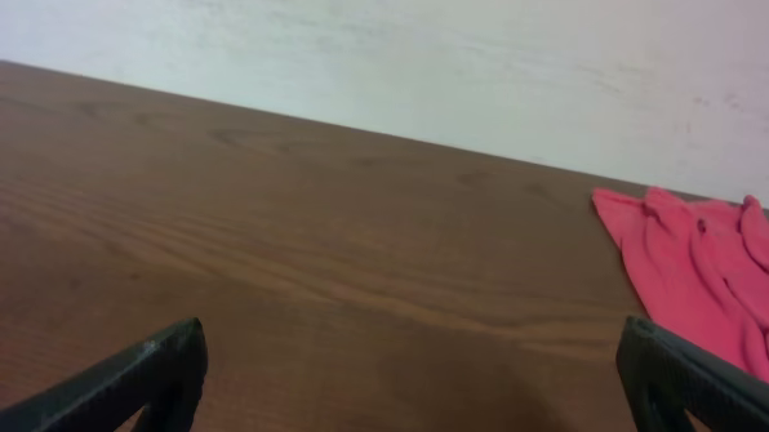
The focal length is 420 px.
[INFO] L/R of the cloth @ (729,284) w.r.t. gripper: Right.
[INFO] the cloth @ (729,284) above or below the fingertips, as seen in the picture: Above.
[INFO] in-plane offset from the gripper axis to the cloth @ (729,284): Right: 29.6 cm, then down: 16.1 cm.
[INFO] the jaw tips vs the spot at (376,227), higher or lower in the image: Lower.
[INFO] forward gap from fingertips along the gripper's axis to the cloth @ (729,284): 24.7 cm.
